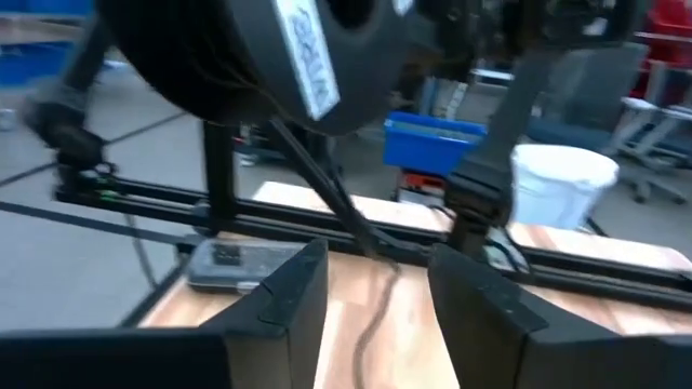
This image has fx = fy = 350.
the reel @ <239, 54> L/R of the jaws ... left
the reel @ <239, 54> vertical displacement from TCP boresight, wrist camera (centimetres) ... up 5.7
